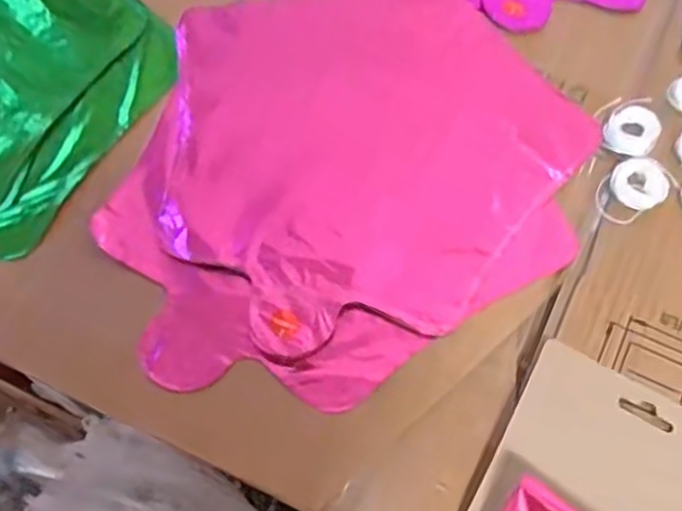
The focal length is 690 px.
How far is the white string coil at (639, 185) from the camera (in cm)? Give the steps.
Opposite edges: (609, 185), (671, 185)
Actual size ≈ 3.3 cm
Size in the image = 671 - 609 = 62 px
Distance = focal length * actual size / size in the image = 690 * 3.3 / 62 = 36.7 cm
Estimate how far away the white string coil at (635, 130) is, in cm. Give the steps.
Opposite edges: (601, 130), (661, 130)
Actual size ≈ 3.3 cm
Size in the image = 661 - 601 = 60 px
Distance = focal length * actual size / size in the image = 690 * 3.3 / 60 = 38.0 cm
